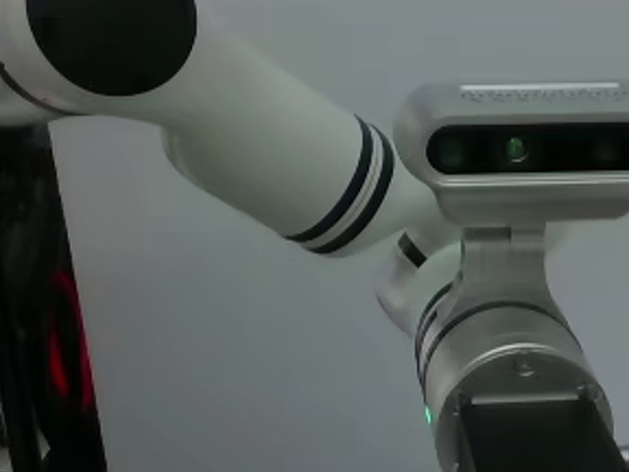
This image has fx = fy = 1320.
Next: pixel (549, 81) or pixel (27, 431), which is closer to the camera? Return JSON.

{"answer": "pixel (549, 81)"}

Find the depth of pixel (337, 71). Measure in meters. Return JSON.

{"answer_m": 0.815}

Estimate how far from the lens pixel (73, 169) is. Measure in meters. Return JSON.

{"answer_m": 0.861}

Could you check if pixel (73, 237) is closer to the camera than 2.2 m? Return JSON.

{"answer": true}

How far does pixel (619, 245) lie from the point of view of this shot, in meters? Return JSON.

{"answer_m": 0.813}

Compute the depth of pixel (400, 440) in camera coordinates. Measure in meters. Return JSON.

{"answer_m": 0.860}

